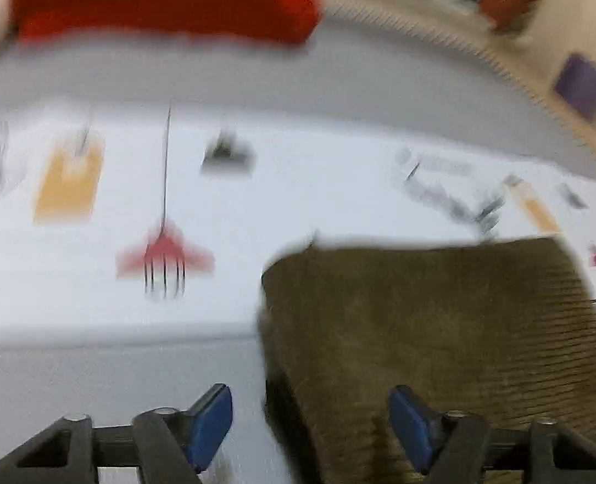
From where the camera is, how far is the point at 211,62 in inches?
29.06

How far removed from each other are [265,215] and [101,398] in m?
0.27

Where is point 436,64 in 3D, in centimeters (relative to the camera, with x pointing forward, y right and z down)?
(123.6, 45.5, -61.3)

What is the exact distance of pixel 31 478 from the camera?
5.7cm

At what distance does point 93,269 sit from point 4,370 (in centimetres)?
12.7

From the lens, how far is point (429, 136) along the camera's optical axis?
75.6 centimetres

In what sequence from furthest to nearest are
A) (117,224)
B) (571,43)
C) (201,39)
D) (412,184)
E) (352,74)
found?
(571,43)
(352,74)
(201,39)
(412,184)
(117,224)

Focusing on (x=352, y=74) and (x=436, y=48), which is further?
(x=436, y=48)

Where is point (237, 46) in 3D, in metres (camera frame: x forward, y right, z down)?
(0.782, -0.127, -0.411)

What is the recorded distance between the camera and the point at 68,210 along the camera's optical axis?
388 mm

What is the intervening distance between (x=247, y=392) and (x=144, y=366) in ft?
0.28

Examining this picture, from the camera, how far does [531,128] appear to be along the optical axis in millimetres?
1101

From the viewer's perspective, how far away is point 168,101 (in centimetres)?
59.5

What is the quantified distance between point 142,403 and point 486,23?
5.613 feet

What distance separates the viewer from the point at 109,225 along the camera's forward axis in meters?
0.39

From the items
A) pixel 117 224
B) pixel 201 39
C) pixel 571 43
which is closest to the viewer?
pixel 117 224

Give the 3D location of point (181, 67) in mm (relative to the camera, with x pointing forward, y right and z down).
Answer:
(696, -216, -330)

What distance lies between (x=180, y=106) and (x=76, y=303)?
1.253 feet

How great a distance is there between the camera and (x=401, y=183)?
1.952 feet

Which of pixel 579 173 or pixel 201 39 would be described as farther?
pixel 579 173

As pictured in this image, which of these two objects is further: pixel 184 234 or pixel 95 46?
pixel 95 46

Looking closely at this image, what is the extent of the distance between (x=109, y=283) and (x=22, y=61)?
61.2 centimetres

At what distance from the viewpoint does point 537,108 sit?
4.256 ft
